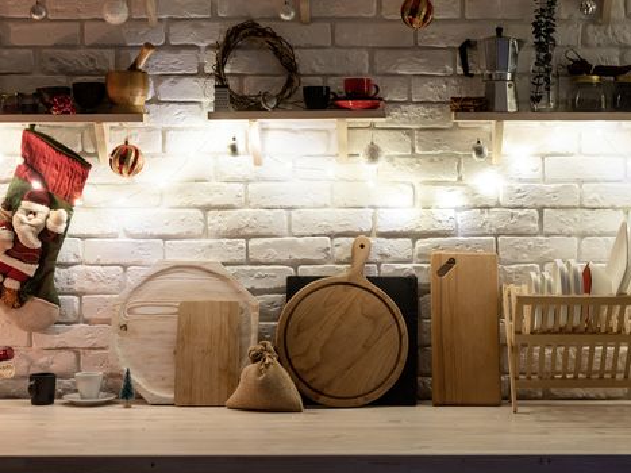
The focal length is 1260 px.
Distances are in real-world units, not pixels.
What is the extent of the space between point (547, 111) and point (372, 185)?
554 mm

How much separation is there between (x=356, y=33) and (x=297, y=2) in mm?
193

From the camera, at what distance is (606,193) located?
147 inches

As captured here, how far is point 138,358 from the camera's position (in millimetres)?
3664

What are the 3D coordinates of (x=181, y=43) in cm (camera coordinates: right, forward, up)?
(-39, 368, 56)

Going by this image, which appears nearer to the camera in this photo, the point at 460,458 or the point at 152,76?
the point at 460,458

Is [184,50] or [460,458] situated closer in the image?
[460,458]

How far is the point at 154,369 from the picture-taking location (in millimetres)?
3656

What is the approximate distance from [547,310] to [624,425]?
1.22ft

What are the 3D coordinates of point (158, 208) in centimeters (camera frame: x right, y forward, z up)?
(-46, 370, 8)

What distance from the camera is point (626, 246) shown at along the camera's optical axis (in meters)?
3.52

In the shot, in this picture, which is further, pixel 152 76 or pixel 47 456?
pixel 152 76

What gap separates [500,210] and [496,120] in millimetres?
297

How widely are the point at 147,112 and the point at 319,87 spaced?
1.75ft

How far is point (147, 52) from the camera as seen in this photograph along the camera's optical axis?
3.47 m

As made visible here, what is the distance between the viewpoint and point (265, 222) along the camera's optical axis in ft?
12.2

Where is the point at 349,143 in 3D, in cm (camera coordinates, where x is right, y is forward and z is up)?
(10, 370, 27)

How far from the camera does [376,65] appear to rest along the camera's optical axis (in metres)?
3.69

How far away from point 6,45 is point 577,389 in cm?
197

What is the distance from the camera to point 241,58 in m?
3.67

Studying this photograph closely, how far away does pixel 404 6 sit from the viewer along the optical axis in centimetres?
354
